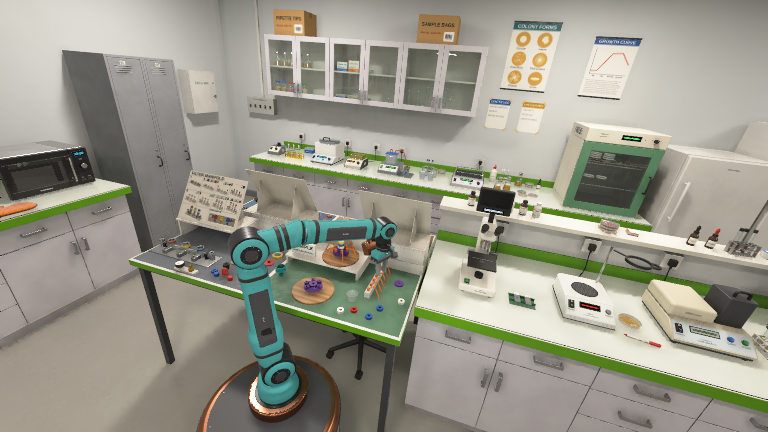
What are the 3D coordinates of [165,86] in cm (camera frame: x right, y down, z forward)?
(-203.7, -120.7, 285.0)

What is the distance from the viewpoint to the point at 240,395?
1385 millimetres

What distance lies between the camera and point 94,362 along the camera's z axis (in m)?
1.95

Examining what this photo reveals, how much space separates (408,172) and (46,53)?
3126 mm

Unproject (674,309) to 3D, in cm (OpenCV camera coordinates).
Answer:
(128.7, 41.4, 135.4)

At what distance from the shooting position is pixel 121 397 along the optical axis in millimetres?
1768

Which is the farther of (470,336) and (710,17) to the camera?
(710,17)

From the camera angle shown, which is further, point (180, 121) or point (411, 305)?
point (180, 121)

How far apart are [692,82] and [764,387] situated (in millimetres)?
2735

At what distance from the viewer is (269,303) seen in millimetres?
1140

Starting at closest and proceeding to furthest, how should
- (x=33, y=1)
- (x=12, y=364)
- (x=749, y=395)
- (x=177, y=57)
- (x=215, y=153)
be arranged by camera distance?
(x=749, y=395) < (x=12, y=364) < (x=33, y=1) < (x=177, y=57) < (x=215, y=153)

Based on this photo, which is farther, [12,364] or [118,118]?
[118,118]

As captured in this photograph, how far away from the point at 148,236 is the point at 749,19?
18.347 feet

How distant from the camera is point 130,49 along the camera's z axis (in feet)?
9.57

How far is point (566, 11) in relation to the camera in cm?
279.0

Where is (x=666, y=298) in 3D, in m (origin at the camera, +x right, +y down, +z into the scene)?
(1.292, 0.377, 1.398)

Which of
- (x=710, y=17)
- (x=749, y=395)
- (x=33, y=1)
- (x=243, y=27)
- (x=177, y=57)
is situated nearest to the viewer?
(x=749, y=395)

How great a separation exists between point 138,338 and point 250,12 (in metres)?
3.62

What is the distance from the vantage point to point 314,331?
233.5cm

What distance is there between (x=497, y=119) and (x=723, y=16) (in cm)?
184.9

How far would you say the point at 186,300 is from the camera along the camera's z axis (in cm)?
252.6

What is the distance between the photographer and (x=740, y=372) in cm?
121.6

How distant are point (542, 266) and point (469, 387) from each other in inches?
32.11
